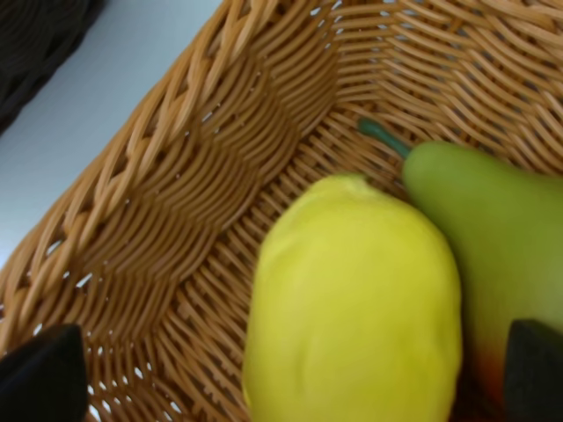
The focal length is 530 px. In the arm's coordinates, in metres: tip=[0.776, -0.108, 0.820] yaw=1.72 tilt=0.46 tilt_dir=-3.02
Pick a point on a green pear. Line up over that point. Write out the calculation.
Green pear: at (493, 210)
Spot straight below the gripper: (299, 343)
Offset right in the picture ≈ 0.053 m
Offset up in the picture ≈ 0.034 m
Picture right, in the arm's axes = (cos(yaw), sin(yaw)) = (cos(1.72), sin(1.72)) = (-0.149, 0.989)
Picture up, in the arm's axes = (-sin(yaw), cos(yaw)) = (-0.989, -0.149)
Move = offset right * picture right + offset up * picture up = 0.053 * (-0.149, 0.989) + 0.034 * (-0.989, -0.149) = (-0.042, 0.047) m
Target = tip + move = (0.776, -0.108) + (-0.042, 0.047) = (0.734, -0.061) m
Length of the move = sqrt((-0.042)^2 + 0.047^2) = 0.063 m
Lined up before the move (within 0.02 m)? 0.063 >= 0.02, so no
